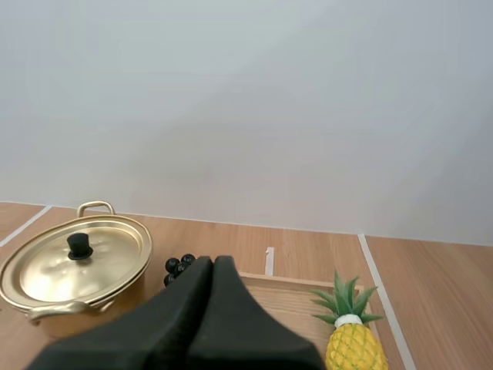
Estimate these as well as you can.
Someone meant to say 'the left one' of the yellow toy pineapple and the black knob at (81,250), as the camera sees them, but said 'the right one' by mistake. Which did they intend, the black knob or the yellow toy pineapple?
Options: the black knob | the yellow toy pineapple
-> the black knob
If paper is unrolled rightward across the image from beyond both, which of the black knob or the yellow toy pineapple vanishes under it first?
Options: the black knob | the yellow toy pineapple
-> the black knob
